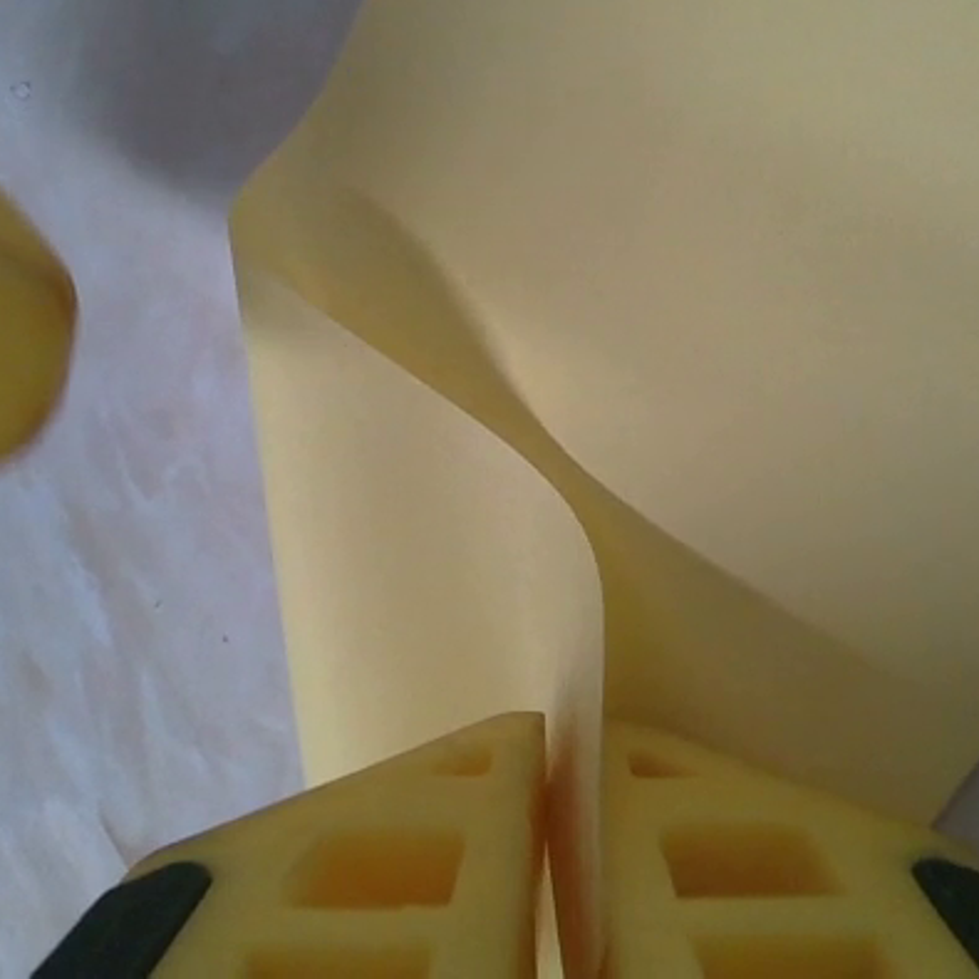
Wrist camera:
With respect to the fingers, the paper at (804, 199) is located on the right.
Ignoring sideways offset, the paper at (804, 199) is ahead of the fingertips along the gripper's pointing direction by 1.4 centimeters.
